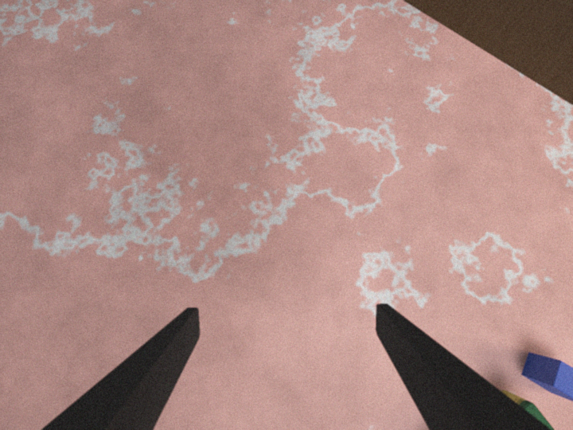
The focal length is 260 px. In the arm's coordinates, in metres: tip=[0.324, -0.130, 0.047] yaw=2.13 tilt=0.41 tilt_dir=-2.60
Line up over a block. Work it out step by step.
Block: at (550, 374)
Spot straight below the gripper: (286, 303)
Error right in the picture ≈ 0.198 m
Error up in the picture ≈ -0.053 m
Picture right, in the arm's axes = (cos(yaw), sin(yaw)) = (cos(2.13), sin(2.13)) = (-0.531, 0.848)
Picture up, in the arm's axes = (-sin(yaw), cos(yaw)) = (-0.848, -0.531)
Move = error right * picture right + error up * picture up = 0.198 * (-0.531, 0.848) + (-0.053) * (-0.848, -0.531) = (-0.060, 0.196) m
Target = tip + move = (0.324, -0.130) + (-0.060, 0.196) = (0.264, 0.066) m
Distance to move = sqrt((-0.060)^2 + 0.196^2) = 0.205 m
Already lined up (within 0.02 m)? 0.205 >= 0.02, so no
